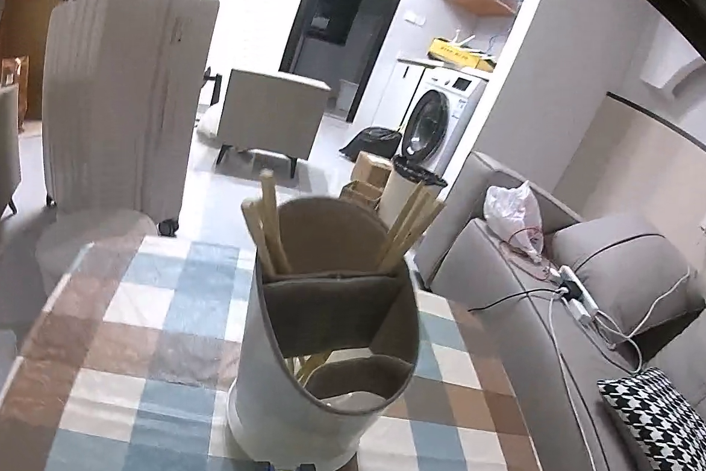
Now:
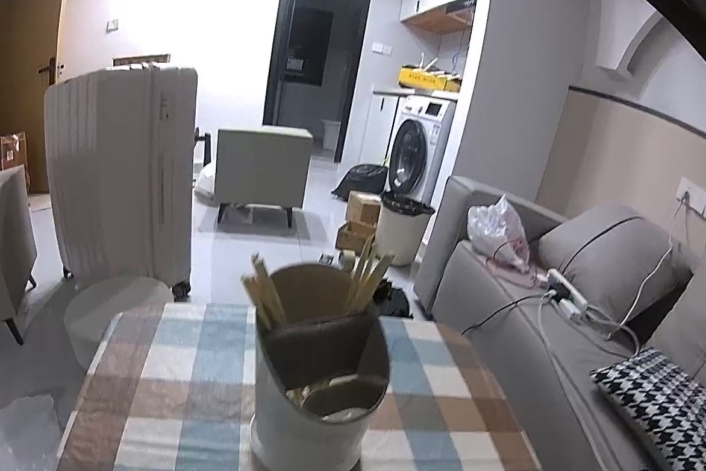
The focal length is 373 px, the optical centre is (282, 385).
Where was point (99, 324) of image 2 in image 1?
[68, 254]
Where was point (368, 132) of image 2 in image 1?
[386, 97]
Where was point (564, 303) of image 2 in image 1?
[574, 302]
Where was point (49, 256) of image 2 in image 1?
[33, 182]
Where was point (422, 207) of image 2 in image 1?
[435, 178]
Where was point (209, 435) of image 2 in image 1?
[176, 400]
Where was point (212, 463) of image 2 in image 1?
[176, 437]
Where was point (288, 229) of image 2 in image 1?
[290, 180]
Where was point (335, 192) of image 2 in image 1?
[343, 150]
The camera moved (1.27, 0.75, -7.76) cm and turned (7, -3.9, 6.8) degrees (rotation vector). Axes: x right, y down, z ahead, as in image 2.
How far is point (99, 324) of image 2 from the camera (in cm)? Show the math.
Match in image 1: (68, 254)
Lens distortion: too large to triangulate
Estimated depth ≈ 75.0 cm
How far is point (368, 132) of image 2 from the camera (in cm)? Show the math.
Match in image 1: (386, 97)
Lens distortion: too large to triangulate
Estimated depth ≈ 264.7 cm
